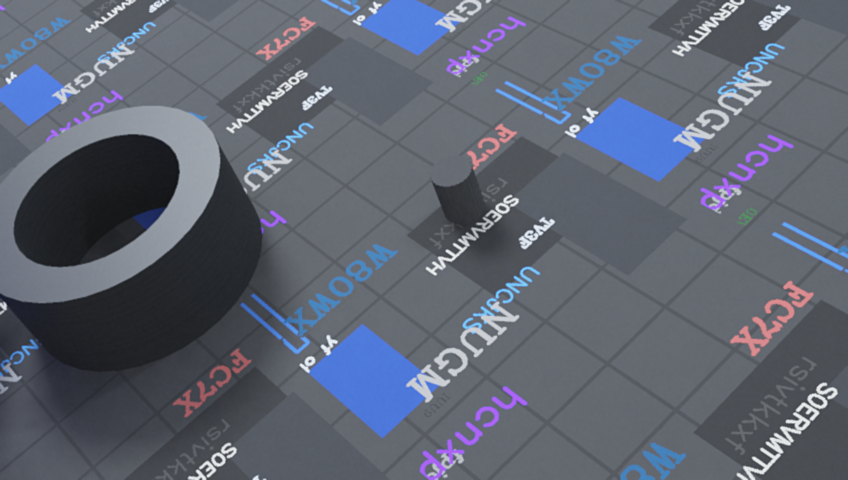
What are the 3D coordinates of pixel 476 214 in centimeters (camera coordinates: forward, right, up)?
(48.2, 2.2, 1.1)

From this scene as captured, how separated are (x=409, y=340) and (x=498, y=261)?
49 mm

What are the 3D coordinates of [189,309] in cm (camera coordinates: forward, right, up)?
(47.1, -9.6, -2.9)

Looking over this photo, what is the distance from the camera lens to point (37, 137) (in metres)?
0.610

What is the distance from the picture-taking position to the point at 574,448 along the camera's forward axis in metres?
0.398

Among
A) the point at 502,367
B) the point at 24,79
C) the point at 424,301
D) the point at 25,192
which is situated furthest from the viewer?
the point at 24,79

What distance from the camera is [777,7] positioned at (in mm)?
519

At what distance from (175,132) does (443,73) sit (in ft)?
0.438

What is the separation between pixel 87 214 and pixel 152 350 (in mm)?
91

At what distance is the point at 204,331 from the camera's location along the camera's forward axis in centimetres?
48.2

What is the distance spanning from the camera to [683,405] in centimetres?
39.8

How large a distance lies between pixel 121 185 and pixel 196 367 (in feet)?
0.356

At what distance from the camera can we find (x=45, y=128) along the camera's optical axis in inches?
24.15

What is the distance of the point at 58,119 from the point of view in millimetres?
616

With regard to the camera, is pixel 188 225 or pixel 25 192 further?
pixel 25 192

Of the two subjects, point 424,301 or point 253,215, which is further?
point 253,215

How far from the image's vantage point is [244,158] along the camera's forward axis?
0.551 meters
